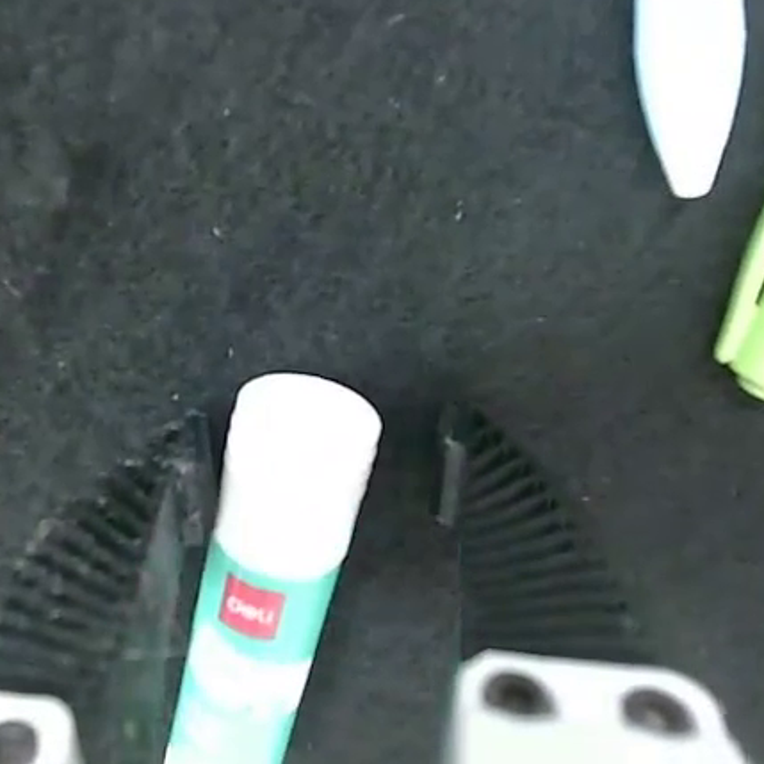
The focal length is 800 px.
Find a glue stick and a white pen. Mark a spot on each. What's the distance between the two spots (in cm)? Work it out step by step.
Glue stick: at (269, 561), depth ≈ 12.0 cm
White pen: at (690, 40), depth ≈ 9.5 cm
Offset in the image plane ≈ 8.5 cm
Depth offset = 12.0 - 9.5 = 2.5 cm
Straight-line distance = sqrt(offset in the image plane^2 + depth offset^2) = sqrt(8.5^2 + 2.5^2) = 8.9 cm
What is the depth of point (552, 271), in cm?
11.4
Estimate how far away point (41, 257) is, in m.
0.113
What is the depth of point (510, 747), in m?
0.072
